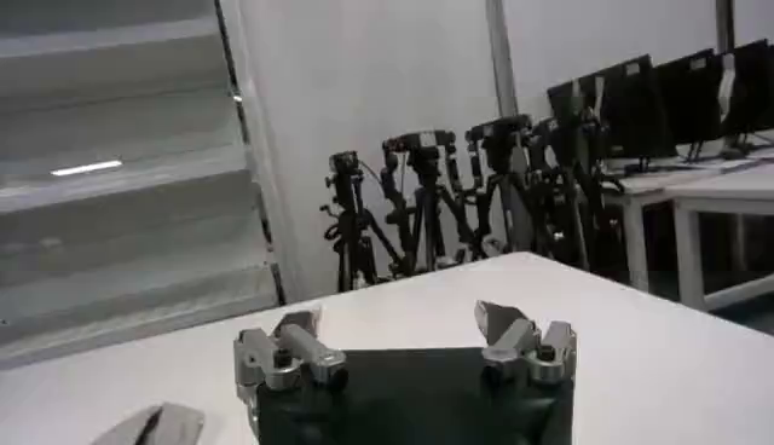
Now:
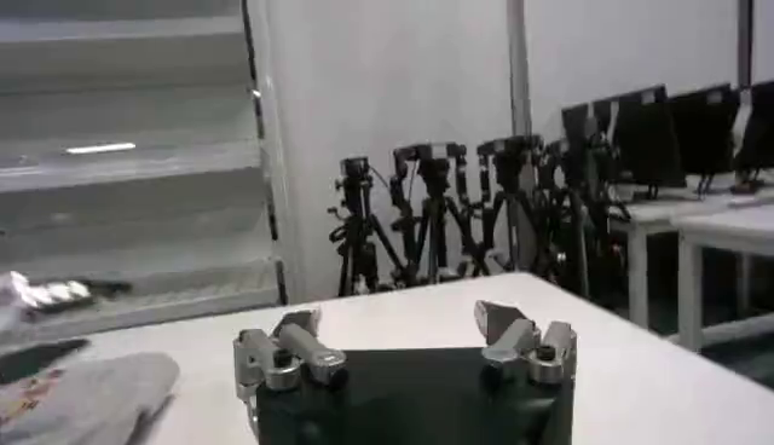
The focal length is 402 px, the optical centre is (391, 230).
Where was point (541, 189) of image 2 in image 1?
[533, 170]
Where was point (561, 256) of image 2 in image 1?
[558, 235]
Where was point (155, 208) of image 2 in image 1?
[144, 221]
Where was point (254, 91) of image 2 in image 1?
[235, 96]
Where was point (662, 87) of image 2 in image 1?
[646, 57]
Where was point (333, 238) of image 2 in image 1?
[328, 236]
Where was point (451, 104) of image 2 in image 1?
[436, 93]
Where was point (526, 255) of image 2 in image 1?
[523, 236]
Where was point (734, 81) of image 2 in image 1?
[716, 47]
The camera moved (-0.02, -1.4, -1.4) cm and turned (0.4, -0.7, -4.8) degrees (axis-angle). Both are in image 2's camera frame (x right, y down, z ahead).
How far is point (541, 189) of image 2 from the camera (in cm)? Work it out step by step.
In image 1: (533, 170)
Lens distortion: small
Corrected for the turn = (533, 170) rotated by (-0.4, 0.7, 4.8) degrees = (543, 185)
Disparity in y = 185 − 189 = -4 px, too small to triangulate
Depth ≈ 131.4 cm
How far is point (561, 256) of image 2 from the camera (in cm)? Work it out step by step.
In image 1: (558, 235)
Lens distortion: small
Corrected for the turn = (558, 235) rotated by (-0.4, 0.7, 4.8) degrees = (563, 252)
Disparity in y = 252 − 256 = -4 px, too small to triangulate
Depth ≈ 123.3 cm
